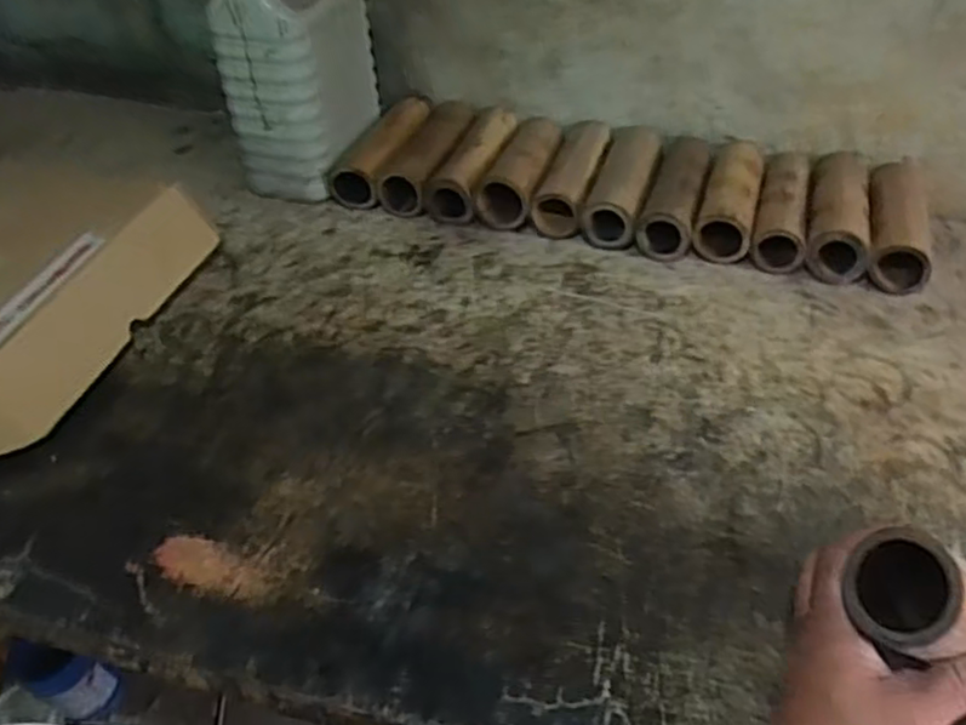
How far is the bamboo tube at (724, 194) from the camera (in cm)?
86.2
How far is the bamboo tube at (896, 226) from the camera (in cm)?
82.7
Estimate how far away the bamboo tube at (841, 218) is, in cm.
84.0
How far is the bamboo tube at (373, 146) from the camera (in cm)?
94.0
